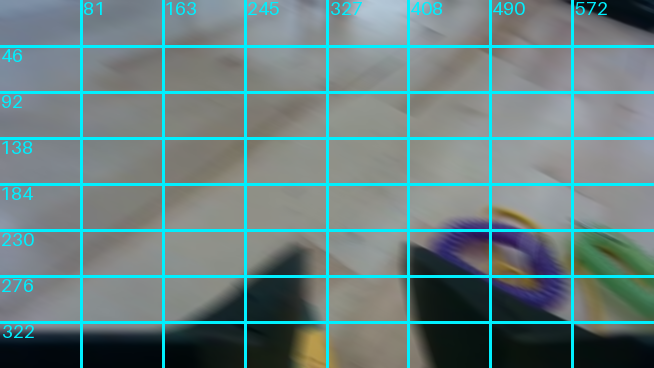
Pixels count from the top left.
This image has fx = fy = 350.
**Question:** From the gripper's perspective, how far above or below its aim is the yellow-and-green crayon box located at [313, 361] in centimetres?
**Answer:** 3.4 down

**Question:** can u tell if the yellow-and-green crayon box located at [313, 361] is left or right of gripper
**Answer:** left

